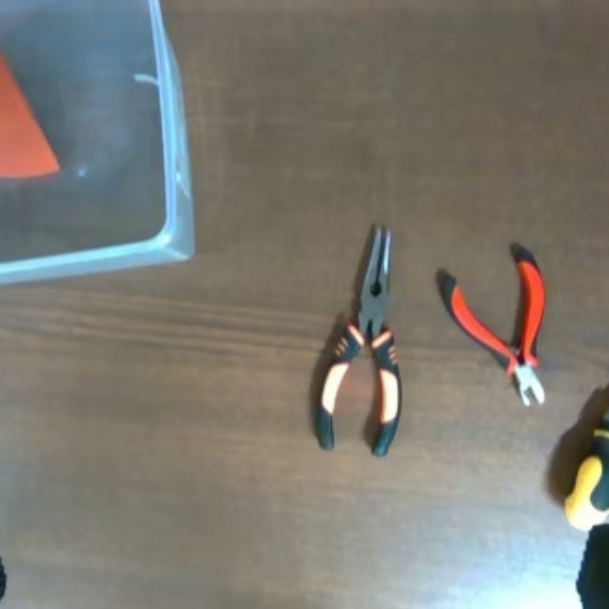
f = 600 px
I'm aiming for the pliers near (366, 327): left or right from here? right
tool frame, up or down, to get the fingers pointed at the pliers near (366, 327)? down
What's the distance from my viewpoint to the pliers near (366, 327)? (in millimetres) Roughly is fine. 446 millimetres
